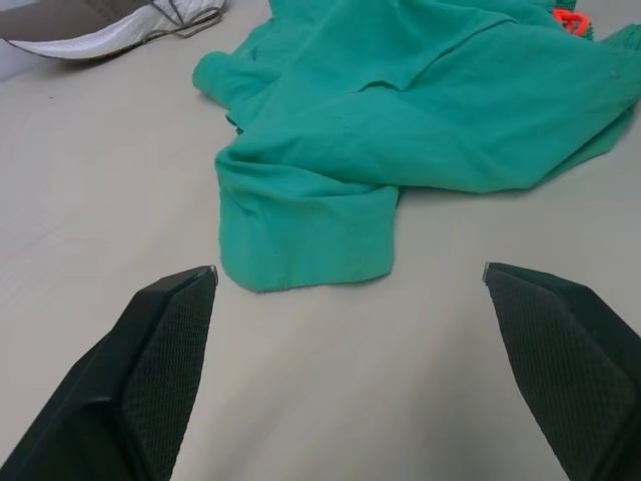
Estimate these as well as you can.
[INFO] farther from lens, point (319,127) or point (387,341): Point (319,127).
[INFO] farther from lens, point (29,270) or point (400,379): Point (29,270).
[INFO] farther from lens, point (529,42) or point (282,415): Point (529,42).
